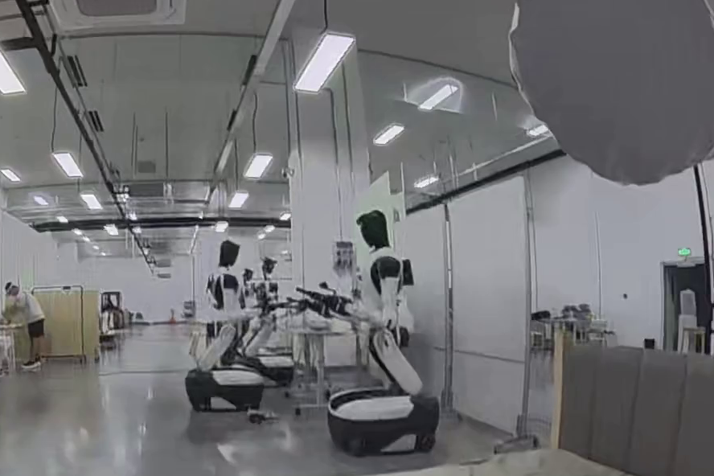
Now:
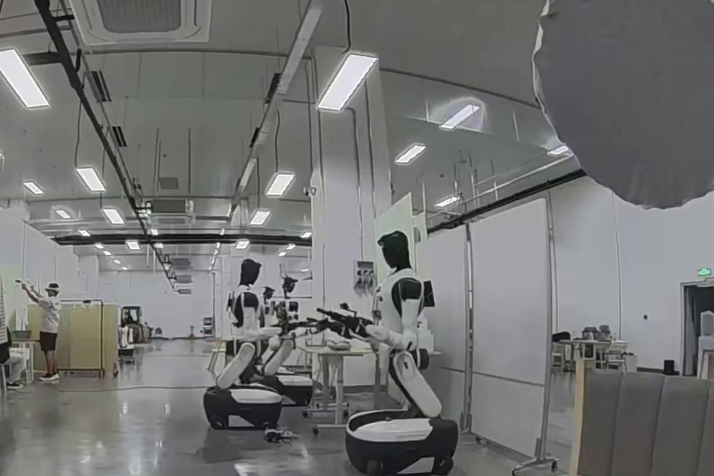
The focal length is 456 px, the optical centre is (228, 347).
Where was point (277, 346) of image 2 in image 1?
[258, 328]
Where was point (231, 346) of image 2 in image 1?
[211, 329]
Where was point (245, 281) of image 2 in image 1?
[224, 263]
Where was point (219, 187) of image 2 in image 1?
[197, 170]
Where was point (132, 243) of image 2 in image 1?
[110, 228]
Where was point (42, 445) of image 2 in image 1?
[25, 432]
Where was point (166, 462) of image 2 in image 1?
[149, 446]
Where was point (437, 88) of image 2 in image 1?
[414, 68]
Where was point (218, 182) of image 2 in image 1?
[196, 165]
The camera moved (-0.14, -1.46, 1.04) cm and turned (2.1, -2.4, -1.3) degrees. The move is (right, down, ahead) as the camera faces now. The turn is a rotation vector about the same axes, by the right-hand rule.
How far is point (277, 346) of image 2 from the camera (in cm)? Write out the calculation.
In image 1: (258, 328)
Lens distortion: small
Without the rotation = (258, 328) rotated by (-2.1, 2.4, 1.3) degrees = (277, 346)
Shift in x = 277 − 277 = 0 px, too small to triangulate
Depth ≈ 547.0 cm
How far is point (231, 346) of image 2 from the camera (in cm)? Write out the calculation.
In image 1: (211, 329)
Lens distortion: small
Without the rotation = (211, 329) rotated by (-2.1, 2.4, 1.3) degrees = (230, 346)
Shift in x = 230 − 231 = -1 px, too small to triangulate
Depth ≈ 452.6 cm
